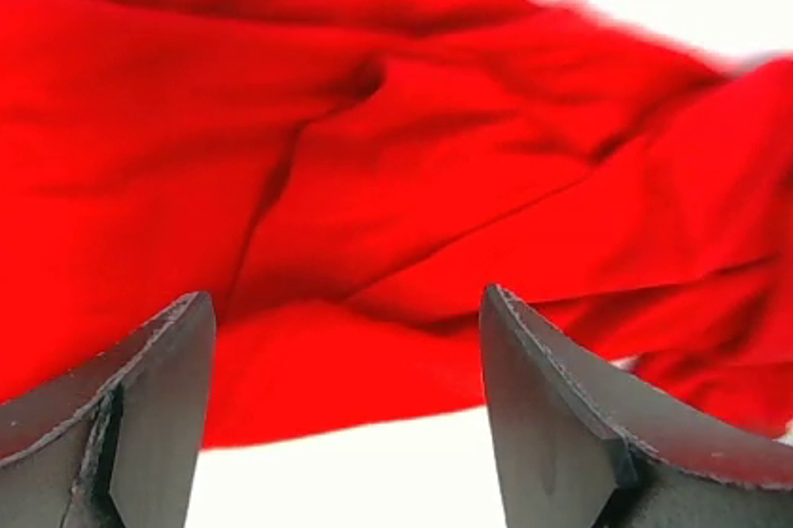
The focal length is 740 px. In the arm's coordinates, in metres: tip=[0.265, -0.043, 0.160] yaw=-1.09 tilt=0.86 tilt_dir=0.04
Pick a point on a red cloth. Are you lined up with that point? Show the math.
Red cloth: pixel (317, 125)
Spot straight below the gripper: (176, 226)
Error right in the picture ≈ 0.055 m
Error up in the picture ≈ 0.037 m
Picture right, in the arm's axes = (cos(yaw), sin(yaw)) = (cos(-1.09), sin(-1.09)) = (0.462, -0.887)
Picture up, in the arm's axes = (-sin(yaw), cos(yaw)) = (0.887, 0.462)
Move = error right × picture right + error up × picture up = 0.055 × (0.462, -0.887) + 0.037 × (0.887, 0.462) = (0.058, -0.032) m
New position = tip + move = (0.265, -0.043) + (0.058, -0.032) = (0.323, -0.075) m
Length of the move = √(0.058² + (-0.032)²) = 0.066 m
Lined up (within 0.02 m)? 0.066 ≥ 0.02, so no
